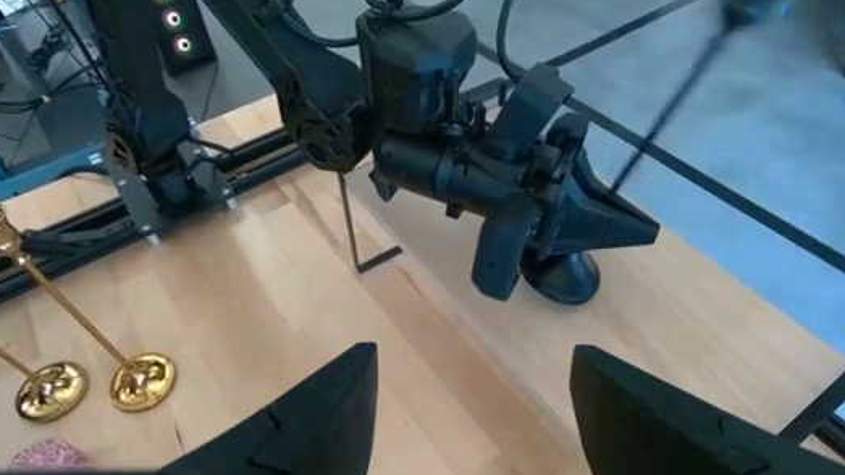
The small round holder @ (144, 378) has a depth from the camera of 54 centimeters.
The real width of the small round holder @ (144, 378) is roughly 7 centimeters.
